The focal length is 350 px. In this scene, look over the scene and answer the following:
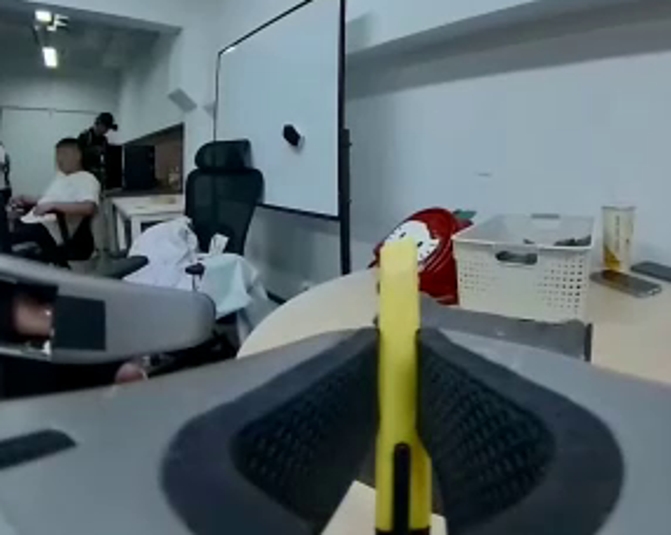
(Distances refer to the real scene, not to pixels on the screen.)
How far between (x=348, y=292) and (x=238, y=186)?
1087 mm

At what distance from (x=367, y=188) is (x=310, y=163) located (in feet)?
0.982

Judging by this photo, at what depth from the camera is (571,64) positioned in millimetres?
737

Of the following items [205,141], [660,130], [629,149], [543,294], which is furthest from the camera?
[205,141]

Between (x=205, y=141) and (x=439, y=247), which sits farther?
(x=205, y=141)

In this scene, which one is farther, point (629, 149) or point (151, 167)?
point (151, 167)

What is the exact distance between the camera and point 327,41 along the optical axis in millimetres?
1122

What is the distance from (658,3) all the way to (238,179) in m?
1.773

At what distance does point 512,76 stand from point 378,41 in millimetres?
519

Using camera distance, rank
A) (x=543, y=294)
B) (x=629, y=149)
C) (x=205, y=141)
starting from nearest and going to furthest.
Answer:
(x=543, y=294)
(x=629, y=149)
(x=205, y=141)

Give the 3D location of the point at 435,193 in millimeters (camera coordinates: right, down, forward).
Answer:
(362, -260, 1233)

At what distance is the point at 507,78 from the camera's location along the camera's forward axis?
2.948ft

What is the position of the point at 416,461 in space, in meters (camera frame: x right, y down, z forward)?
(0.025, 0.066, 0.118)

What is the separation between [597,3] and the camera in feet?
1.938

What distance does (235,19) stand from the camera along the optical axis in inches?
77.12

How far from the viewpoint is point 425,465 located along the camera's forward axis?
0.385 feet

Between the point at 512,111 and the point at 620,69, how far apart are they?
0.350 meters

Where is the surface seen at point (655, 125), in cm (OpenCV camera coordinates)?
(81.4, -30.9, 62.4)

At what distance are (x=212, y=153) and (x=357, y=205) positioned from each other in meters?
0.805

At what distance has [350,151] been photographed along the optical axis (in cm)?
152.4

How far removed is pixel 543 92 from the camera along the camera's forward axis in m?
0.829

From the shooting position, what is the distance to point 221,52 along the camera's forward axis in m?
1.834

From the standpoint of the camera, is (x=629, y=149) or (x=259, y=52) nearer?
(x=629, y=149)
